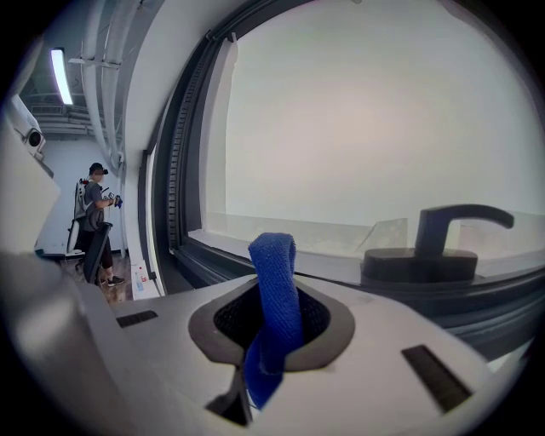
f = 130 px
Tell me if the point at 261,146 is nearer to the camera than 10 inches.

Yes.

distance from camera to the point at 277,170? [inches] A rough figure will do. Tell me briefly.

Relative to the camera, the point at 277,170 sits at a depth of 7 inches.

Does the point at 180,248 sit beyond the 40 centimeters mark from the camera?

No.

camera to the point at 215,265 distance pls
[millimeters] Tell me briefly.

The depth of the point at 215,265 is 167 millimeters.

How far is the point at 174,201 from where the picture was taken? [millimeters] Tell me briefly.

The distance between the lens and the point at 174,201 is 242 millimeters.

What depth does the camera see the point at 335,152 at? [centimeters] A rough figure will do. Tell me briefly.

The distance between the lens and the point at 335,152 is 13 centimeters.

